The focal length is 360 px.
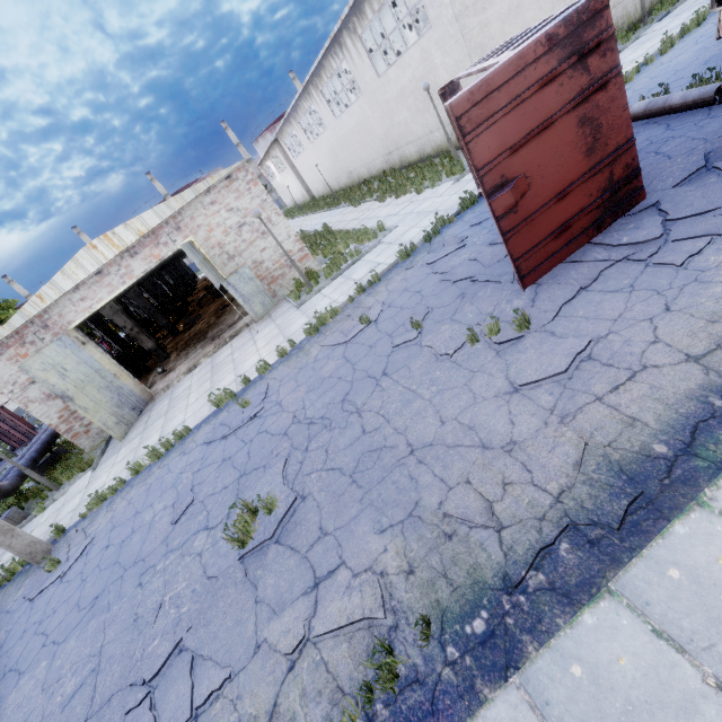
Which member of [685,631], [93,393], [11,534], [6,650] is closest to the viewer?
[685,631]

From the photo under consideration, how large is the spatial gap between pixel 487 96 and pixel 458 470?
4.96 metres

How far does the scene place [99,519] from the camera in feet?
30.2

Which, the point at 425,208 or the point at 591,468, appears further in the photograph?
the point at 425,208

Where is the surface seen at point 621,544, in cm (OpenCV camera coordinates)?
(212, 149, 294)

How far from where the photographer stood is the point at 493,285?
684cm

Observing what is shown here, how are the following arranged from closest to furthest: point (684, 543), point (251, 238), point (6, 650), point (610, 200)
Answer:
1. point (684, 543)
2. point (610, 200)
3. point (6, 650)
4. point (251, 238)

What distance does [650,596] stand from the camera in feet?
8.61

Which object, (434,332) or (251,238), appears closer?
(434,332)

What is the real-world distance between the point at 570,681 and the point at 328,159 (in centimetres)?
3733

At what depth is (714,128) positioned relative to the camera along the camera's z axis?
675cm

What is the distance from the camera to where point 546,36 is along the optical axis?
15.7 feet

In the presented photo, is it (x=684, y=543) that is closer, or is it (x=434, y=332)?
(x=684, y=543)

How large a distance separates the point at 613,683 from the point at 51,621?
30.4 feet

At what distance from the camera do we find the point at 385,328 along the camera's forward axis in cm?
820

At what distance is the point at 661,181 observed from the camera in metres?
6.32

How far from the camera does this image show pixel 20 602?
8188mm

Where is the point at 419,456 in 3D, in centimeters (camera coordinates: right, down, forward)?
(78, 128, 483)

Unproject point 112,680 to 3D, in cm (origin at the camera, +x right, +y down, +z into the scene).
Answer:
(-339, 435, 491)

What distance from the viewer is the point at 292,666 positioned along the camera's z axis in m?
3.70

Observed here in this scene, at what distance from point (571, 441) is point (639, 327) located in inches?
73.3

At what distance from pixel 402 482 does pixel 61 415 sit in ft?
51.9

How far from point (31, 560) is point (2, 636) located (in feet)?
6.27
